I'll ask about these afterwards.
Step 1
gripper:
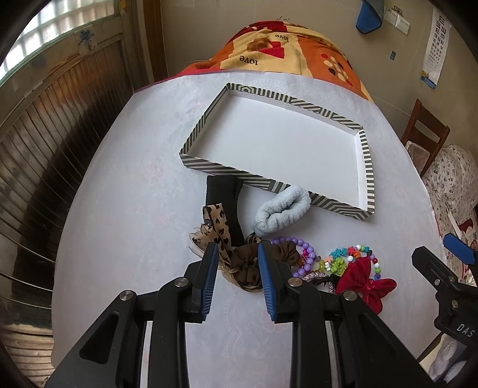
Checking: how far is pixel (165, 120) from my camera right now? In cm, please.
~35.8 cm.
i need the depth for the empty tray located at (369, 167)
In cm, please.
~28.2 cm.
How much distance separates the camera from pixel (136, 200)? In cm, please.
~25.9 cm.
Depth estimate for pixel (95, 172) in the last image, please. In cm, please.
~27.9 cm.
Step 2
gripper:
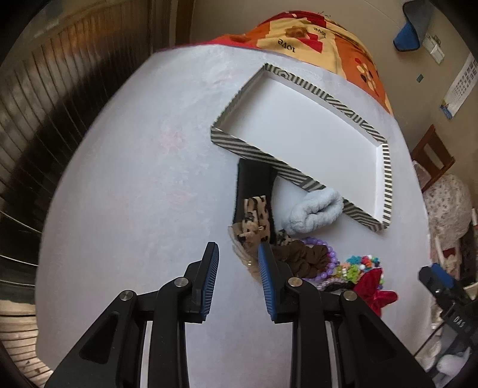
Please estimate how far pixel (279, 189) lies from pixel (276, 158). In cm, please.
~4.5 cm.
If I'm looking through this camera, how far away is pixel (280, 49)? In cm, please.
~34.0 cm.
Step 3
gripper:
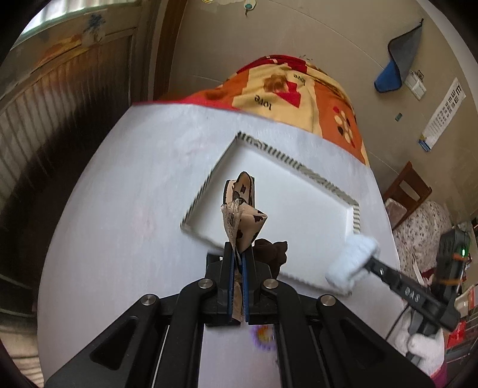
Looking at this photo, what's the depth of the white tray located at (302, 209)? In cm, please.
~37.4 cm.
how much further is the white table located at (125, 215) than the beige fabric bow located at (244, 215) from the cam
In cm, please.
~14.6 cm.
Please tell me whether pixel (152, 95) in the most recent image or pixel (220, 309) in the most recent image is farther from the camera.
Pixel (152, 95) in the most recent image.
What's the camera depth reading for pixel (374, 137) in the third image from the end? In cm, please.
~39.3 cm.
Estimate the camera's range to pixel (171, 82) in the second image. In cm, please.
~29.6 cm.
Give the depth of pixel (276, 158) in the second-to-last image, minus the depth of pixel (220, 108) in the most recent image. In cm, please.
-15.7 cm.
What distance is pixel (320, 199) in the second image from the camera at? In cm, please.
~20.4 cm.
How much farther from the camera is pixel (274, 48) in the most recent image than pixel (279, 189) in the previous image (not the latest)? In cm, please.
22.7 cm.
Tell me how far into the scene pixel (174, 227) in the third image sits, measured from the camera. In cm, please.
~27.1 cm.
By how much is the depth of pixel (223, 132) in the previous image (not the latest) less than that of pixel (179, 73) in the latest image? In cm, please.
36.5 cm.
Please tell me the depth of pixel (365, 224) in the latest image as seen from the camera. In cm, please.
~43.2 cm.
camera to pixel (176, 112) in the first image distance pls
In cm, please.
~37.1 cm.
